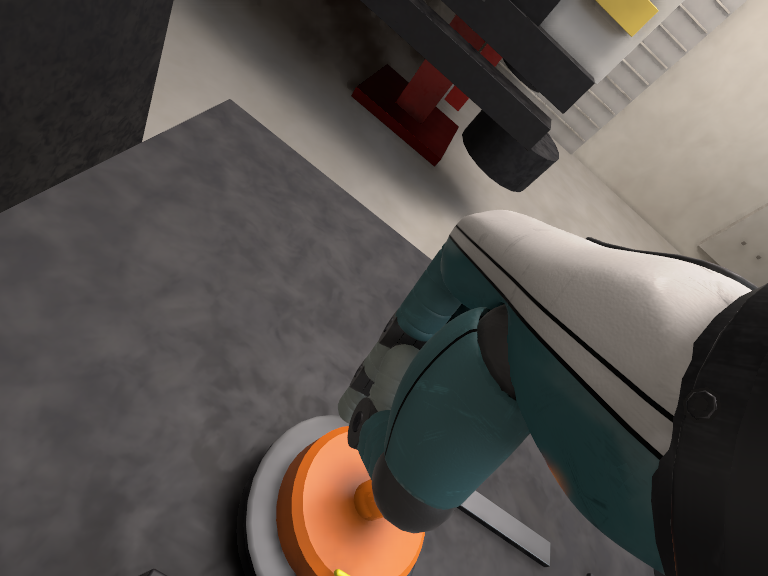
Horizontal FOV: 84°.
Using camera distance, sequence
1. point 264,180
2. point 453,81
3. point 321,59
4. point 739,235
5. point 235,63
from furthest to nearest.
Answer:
1. point 739,235
2. point 321,59
3. point 235,63
4. point 453,81
5. point 264,180

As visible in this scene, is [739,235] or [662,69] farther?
[739,235]

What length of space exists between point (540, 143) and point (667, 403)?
2.450 m

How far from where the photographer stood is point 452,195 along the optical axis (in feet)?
8.857

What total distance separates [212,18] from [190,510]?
8.606ft

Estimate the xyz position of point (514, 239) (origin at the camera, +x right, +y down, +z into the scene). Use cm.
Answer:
(3.1, -1.1, 10.2)

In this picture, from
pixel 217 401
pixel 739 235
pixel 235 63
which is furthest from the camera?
pixel 739 235

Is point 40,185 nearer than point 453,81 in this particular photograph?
Yes

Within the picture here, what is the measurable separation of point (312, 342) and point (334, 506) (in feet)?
0.674

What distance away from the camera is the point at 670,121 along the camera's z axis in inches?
168.11

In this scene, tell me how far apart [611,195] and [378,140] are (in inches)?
131.72

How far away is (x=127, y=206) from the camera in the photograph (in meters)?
0.455

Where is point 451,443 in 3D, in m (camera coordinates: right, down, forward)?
(0.014, 0.033, 0.091)

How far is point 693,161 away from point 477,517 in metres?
5.238

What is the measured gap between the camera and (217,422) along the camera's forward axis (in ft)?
1.277

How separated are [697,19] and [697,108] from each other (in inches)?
31.16

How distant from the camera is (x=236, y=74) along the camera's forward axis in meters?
2.130

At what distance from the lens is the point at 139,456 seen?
0.343 m

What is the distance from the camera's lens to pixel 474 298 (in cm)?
11.0

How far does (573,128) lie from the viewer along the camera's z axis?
178.61 inches

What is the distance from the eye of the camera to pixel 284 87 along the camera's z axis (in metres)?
2.304

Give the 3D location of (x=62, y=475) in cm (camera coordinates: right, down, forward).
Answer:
(-23.3, 13.6, 31.1)

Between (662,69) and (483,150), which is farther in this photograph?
(662,69)
